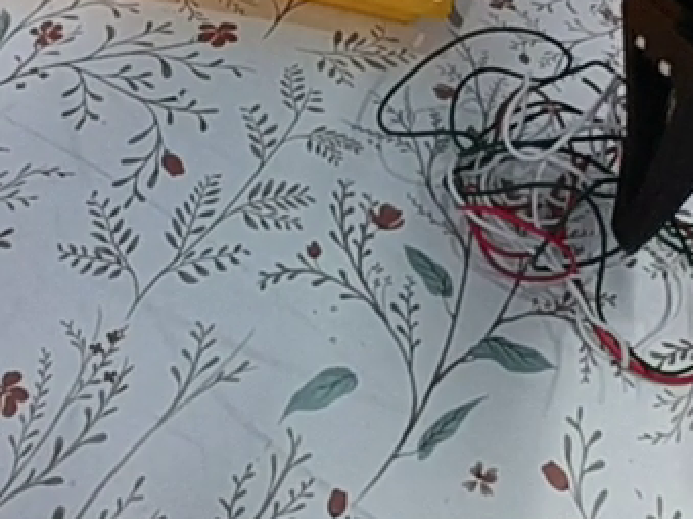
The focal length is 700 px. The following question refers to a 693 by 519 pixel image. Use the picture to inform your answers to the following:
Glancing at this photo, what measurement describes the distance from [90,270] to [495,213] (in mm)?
150

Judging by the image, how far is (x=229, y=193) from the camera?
242mm

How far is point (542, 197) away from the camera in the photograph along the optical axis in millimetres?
276

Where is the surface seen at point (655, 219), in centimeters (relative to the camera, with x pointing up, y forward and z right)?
(1.1, 19.2, 9.1)

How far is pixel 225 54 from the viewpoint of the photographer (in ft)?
0.930

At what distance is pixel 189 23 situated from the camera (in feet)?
0.953

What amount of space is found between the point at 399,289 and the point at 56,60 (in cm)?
16.6

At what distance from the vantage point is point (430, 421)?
0.209 meters

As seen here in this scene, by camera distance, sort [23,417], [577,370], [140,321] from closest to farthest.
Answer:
1. [23,417]
2. [140,321]
3. [577,370]

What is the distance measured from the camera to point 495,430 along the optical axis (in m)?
0.212

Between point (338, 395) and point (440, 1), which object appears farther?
point (440, 1)

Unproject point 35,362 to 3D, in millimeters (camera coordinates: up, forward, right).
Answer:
(-31, 191, -91)

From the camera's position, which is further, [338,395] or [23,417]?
[338,395]

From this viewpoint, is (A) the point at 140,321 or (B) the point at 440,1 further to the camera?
(B) the point at 440,1

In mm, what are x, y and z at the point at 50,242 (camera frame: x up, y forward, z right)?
(5, 215, -97)

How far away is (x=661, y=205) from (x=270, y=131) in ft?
0.480

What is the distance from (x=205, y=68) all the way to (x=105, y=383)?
142 millimetres

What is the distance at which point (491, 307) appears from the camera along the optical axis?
23.9 centimetres

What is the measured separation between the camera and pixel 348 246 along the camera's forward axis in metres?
0.241

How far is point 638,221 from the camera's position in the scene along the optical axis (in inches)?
7.73

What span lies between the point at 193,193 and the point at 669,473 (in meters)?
0.191

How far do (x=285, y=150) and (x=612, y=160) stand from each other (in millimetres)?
150

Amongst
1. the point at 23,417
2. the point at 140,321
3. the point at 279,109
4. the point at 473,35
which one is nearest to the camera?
the point at 23,417
